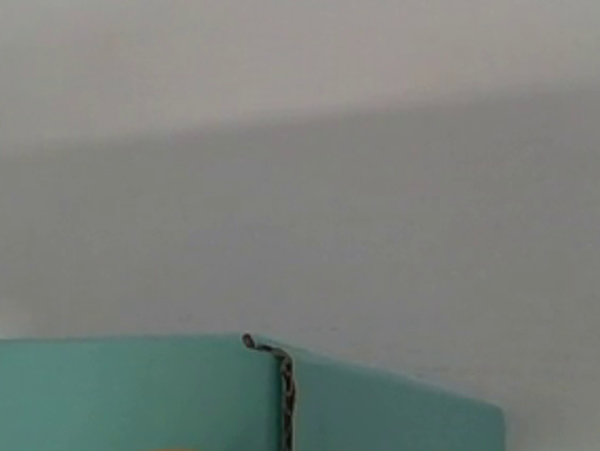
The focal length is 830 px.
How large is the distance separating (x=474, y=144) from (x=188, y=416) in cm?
12.7

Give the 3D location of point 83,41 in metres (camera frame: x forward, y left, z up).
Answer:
(0.279, 0.074, 0.063)

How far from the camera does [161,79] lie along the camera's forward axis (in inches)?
10.16

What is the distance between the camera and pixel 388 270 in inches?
8.17

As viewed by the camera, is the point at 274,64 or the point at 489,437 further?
the point at 274,64

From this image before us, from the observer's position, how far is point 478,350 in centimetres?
19.2

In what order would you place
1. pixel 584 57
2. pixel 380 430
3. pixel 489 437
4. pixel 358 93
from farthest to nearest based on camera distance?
pixel 358 93 > pixel 584 57 > pixel 489 437 > pixel 380 430

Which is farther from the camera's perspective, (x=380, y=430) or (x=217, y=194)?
(x=217, y=194)

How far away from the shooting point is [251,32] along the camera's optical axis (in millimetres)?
246

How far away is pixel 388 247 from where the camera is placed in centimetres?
20.9

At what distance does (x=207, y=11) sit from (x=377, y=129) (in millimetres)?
75

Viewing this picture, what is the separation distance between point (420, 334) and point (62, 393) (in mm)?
107

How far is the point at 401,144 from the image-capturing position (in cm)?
21.4

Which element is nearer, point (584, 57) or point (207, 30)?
point (584, 57)

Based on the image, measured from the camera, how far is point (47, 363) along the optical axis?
115 millimetres

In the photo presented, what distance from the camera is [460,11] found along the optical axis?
0.216m

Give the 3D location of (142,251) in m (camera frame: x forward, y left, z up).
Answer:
(0.244, 0.047, -0.008)

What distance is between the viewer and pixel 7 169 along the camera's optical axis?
0.919ft

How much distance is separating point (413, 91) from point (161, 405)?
0.446 ft

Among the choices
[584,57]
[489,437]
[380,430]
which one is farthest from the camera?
[584,57]

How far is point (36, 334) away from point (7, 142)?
0.233ft

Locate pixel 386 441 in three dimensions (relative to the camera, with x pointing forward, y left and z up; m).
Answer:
(0.129, -0.013, -0.033)

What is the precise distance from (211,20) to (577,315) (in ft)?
0.466
